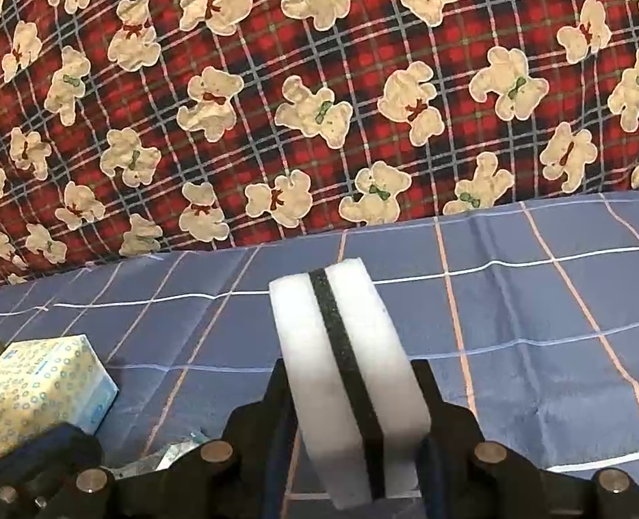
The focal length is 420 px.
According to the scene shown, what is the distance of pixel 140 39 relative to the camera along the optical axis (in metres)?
0.339

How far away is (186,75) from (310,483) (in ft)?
1.166

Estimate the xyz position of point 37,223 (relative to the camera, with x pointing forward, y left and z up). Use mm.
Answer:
(459, 370, 48)

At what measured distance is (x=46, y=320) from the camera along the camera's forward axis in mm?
395

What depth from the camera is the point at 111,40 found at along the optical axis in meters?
0.338

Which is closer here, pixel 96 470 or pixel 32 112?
pixel 96 470

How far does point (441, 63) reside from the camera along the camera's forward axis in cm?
33.9

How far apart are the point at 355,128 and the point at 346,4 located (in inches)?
4.70

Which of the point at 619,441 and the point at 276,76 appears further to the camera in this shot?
the point at 276,76

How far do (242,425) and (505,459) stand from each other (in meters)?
0.057

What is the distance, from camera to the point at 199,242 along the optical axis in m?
0.468

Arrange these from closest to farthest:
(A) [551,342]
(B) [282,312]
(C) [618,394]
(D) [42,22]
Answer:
(B) [282,312]
(C) [618,394]
(A) [551,342]
(D) [42,22]

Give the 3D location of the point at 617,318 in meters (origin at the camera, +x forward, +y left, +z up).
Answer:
(0.214, -0.186, -0.037)

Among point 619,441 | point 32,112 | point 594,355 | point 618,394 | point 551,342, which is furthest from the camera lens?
point 32,112

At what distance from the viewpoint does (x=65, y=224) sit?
0.457 meters

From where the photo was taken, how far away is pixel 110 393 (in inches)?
9.92

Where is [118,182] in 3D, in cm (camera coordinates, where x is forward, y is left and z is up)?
(42.2, 22.2, 8.5)

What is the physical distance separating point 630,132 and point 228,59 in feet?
1.322

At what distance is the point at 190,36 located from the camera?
339mm

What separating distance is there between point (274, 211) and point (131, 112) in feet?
0.605

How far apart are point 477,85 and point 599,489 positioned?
0.362 metres

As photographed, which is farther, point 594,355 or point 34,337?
point 34,337

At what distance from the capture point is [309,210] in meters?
0.431
